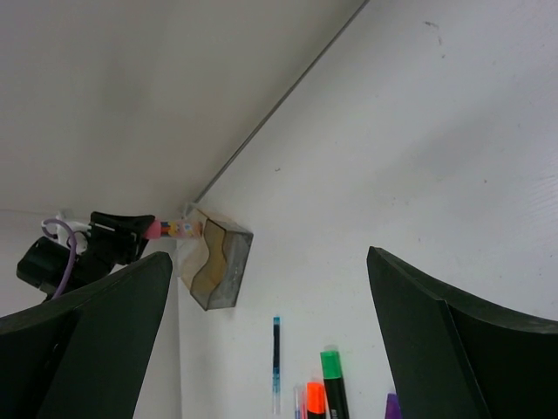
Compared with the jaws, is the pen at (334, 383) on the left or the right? right
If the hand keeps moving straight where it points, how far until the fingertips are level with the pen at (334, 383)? 0.027 m
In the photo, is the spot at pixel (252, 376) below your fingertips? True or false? true
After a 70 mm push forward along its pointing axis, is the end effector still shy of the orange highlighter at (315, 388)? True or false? false
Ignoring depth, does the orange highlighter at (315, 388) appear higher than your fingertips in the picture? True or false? false
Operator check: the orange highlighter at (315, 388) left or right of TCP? right
